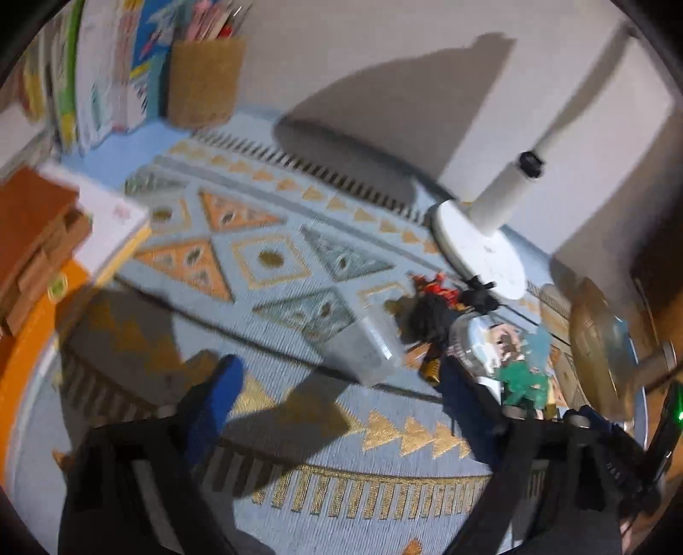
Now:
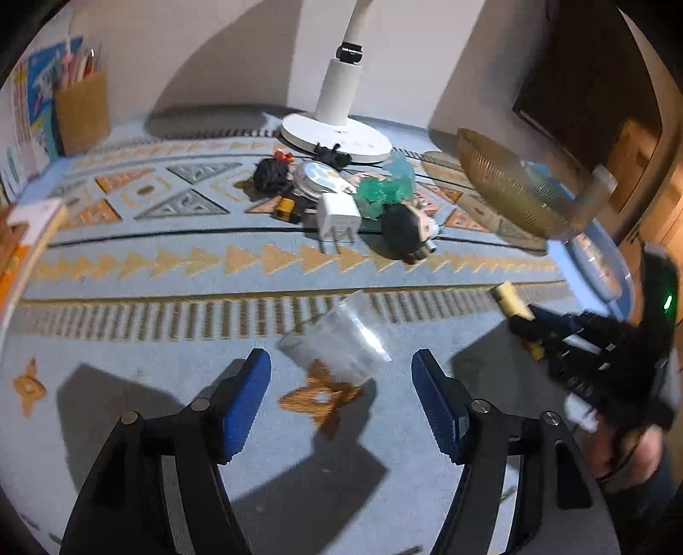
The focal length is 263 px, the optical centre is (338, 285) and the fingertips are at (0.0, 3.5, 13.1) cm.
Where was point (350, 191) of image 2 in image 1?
[495, 365]
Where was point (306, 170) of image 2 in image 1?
[470, 333]
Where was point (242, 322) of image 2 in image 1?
[370, 506]
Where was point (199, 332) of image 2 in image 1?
[326, 509]
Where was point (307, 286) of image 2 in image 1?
[431, 472]
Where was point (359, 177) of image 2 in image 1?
[499, 334]
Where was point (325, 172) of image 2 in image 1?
[483, 334]
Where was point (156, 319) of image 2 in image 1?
[280, 485]
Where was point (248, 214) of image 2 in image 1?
[398, 366]
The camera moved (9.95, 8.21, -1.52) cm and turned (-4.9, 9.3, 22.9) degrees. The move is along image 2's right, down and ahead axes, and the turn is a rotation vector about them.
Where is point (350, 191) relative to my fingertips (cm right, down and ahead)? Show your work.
In image 1: (495, 365)
Lens distortion: too large to triangulate
Depth by eye ≈ 21.8 cm
Right of the camera ≈ 1.0 cm
Down from the camera ≈ -8.2 cm
Offset = (right, down, depth) - fingertips = (1.0, -8.2, 21.8) - (0.0, 3.5, 13.1) = (1.0, -11.7, 8.7) cm
Between the fingers? no
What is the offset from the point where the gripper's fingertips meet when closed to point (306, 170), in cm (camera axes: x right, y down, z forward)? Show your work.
In image 1: (470, 333)
Lens distortion: too large to triangulate
Depth by eye ≈ 20.9 cm
Right of the camera ≈ -2.7 cm
Down from the camera ≈ -9.9 cm
Offset = (right, down, depth) - fingertips = (-2.7, -9.9, 20.9) - (0.0, 3.5, 13.1) = (-2.7, -13.4, 7.8) cm
Between the fingers? no
